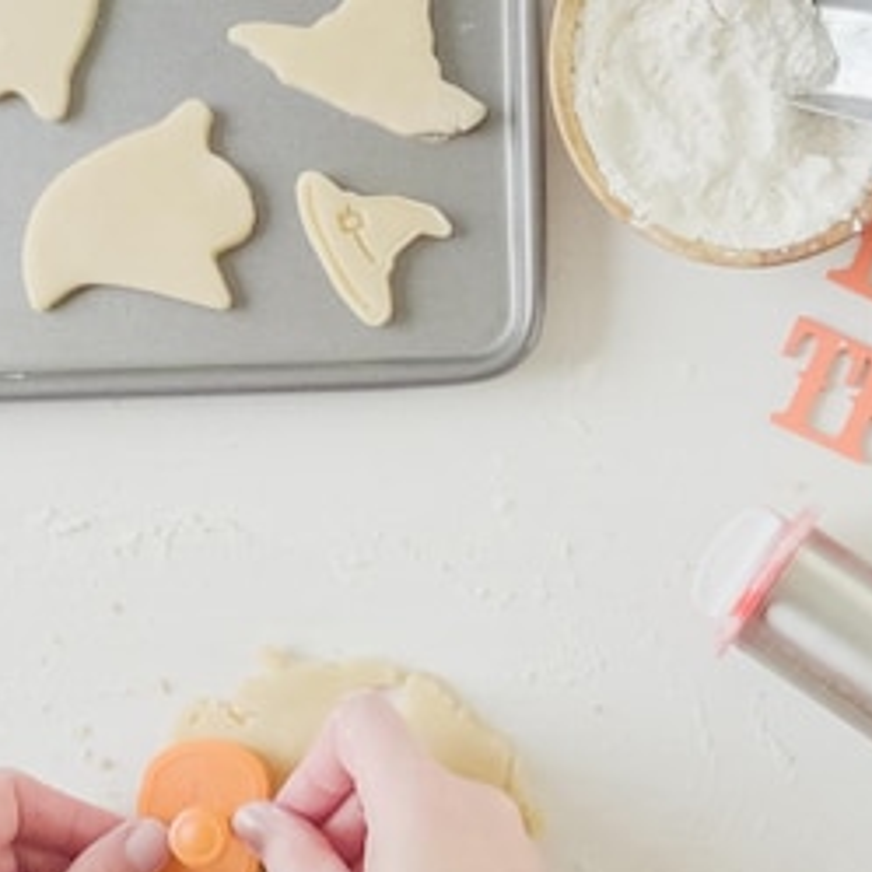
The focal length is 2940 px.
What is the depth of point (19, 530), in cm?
96.2
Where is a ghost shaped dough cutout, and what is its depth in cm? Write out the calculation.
Pixel: (141, 218)
Edges: (22, 267), (239, 176)
Apparent size = √((239 - 22)² + (267 - 176)²) = 235 px
Physical size ≈ 7.6 cm
Distance from the camera = focal length × physical size / apparent size = 2940 × 7.6 / 235 = 95.1 cm
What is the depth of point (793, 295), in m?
0.976
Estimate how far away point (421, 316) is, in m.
0.963
